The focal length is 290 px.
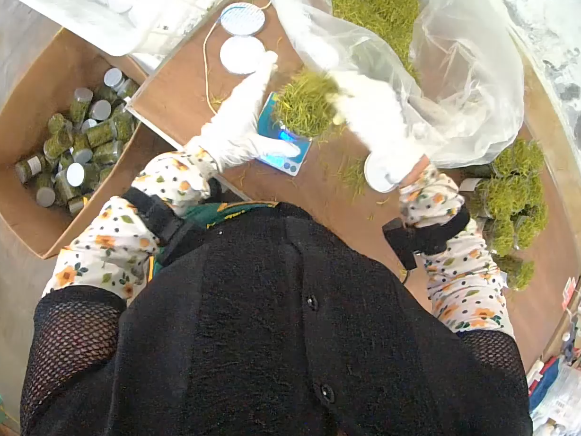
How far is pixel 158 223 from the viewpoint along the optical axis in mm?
306

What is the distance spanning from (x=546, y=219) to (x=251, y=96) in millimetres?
768

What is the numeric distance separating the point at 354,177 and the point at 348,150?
5.3 cm

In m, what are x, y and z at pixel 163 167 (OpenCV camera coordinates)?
(-0.146, -0.057, 0.310)

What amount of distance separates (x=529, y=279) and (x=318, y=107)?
2.248 feet

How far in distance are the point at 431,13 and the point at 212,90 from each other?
0.47m

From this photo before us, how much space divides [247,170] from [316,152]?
132 millimetres

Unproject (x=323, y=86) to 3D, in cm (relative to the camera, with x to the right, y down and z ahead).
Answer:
(4.0, -15.6, 32.1)

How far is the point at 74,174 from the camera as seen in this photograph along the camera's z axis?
0.81 metres

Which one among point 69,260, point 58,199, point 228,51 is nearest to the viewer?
point 69,260

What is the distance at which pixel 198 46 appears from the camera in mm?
459

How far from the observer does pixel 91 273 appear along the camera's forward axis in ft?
0.75

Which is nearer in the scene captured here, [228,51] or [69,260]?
[69,260]

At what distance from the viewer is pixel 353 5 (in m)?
0.50

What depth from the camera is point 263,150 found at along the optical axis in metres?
0.36

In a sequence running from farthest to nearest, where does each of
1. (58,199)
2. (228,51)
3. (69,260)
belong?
(58,199) > (228,51) > (69,260)

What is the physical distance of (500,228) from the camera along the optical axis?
0.50 meters

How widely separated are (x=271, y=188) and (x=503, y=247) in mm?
518

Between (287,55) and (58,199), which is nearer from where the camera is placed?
(287,55)

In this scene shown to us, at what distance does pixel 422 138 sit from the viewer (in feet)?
1.44

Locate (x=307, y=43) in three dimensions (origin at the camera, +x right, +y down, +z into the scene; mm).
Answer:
(33, -298, 435)

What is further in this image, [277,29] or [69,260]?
[277,29]

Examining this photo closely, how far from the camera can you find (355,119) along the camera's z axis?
32.1cm
